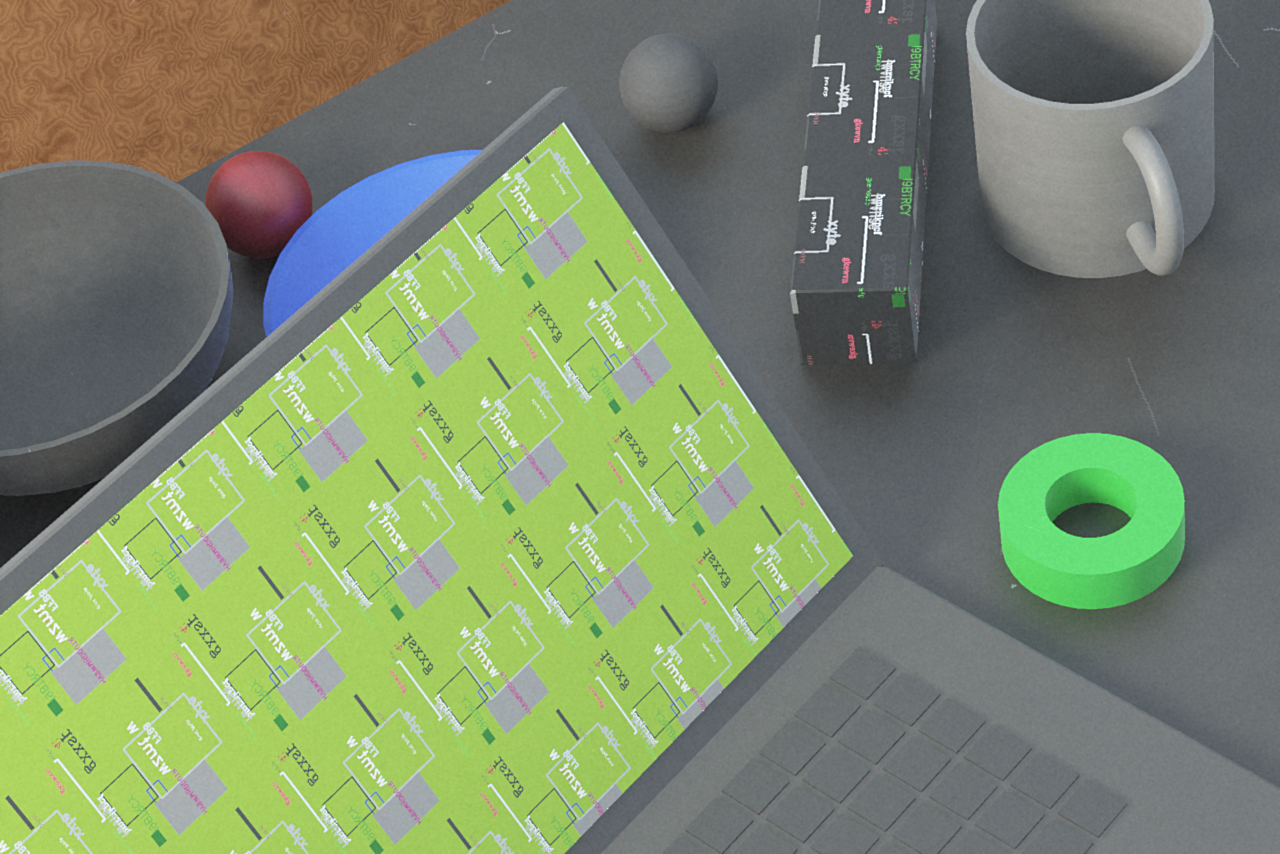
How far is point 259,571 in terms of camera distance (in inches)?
37.37

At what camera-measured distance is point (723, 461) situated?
1043 mm

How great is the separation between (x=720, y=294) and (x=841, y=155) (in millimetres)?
71

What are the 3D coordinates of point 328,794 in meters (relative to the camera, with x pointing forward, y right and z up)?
(0.960, -0.097, -0.114)

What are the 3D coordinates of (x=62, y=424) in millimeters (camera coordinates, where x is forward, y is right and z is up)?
(1192, -223, 1)

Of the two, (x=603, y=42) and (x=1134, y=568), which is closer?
(x=1134, y=568)

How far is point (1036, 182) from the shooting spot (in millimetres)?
1142

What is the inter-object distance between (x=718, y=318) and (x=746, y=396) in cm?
2.8

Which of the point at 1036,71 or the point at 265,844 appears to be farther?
the point at 1036,71

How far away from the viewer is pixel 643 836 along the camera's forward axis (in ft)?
3.333

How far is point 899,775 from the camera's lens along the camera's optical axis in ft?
3.334

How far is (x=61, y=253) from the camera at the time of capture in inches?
48.31

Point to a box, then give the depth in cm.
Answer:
(864, 183), 116.4 cm

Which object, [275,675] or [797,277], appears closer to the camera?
[275,675]

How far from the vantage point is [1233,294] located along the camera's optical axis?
3.787 ft

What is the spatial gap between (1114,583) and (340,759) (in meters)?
0.277

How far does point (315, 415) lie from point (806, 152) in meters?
0.292

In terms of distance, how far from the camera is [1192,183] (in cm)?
115.4
